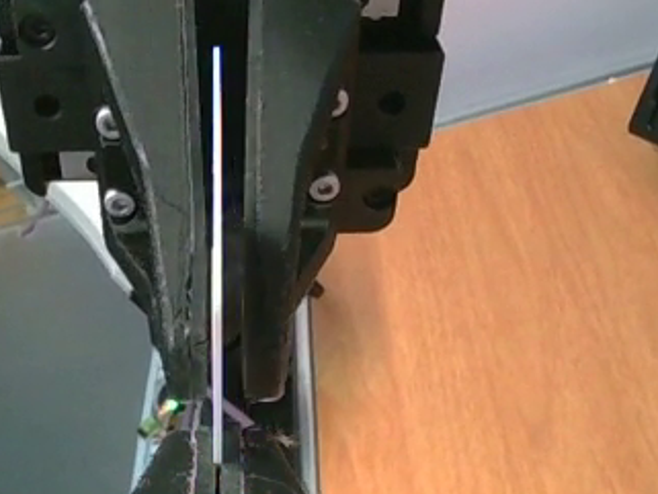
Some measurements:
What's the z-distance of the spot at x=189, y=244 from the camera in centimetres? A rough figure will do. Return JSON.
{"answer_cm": 12}
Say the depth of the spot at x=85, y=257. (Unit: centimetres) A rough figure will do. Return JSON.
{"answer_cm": 76}
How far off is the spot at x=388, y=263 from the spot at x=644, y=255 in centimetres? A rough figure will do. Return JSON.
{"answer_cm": 18}
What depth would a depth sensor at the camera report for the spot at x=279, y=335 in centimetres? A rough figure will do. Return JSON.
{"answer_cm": 12}
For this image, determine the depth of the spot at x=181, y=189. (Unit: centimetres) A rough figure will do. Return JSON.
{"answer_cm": 13}
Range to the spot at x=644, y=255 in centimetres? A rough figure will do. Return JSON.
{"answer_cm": 58}
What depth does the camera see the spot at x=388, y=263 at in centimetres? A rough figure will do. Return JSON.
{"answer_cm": 64}
